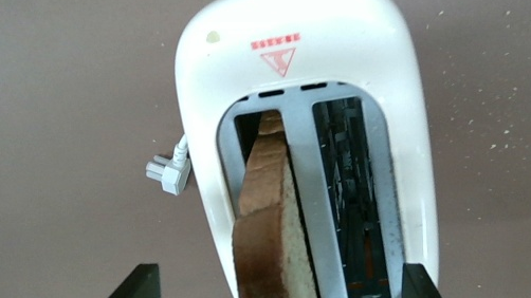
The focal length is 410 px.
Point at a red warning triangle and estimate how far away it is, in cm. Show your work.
Pixel: (279, 59)
Edges: (271, 67), (290, 47)
Apparent size = sqrt((290 - 271)^2 + (67 - 47)^2) = 28 px
Actual size: about 1.3 cm
Distance from the camera = focal length * actual size / apparent size = 410 * 1.3 / 28 = 19.0 cm
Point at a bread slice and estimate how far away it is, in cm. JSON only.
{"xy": [275, 279], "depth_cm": 15.7}
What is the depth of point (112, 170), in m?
0.409
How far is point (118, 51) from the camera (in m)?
0.373
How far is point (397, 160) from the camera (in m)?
0.209
